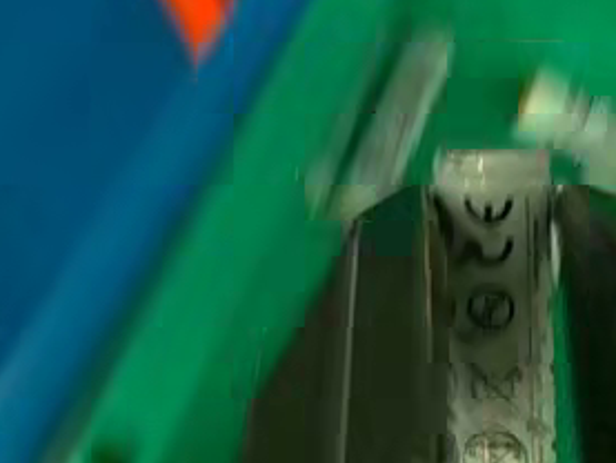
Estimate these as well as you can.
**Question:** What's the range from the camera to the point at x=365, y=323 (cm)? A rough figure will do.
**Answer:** About 7 centimetres from the camera.

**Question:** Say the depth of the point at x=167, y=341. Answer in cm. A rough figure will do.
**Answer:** The point at x=167, y=341 sits about 13 centimetres away.

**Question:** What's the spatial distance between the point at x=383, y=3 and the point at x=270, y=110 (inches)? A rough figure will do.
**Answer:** About 1 inch.

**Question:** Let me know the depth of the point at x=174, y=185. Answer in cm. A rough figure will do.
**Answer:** It's roughly 14 centimetres from the lens.

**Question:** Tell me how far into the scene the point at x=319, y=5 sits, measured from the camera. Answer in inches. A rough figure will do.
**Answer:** 6 inches, roughly.

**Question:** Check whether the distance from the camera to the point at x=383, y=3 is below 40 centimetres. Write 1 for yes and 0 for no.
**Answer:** 1

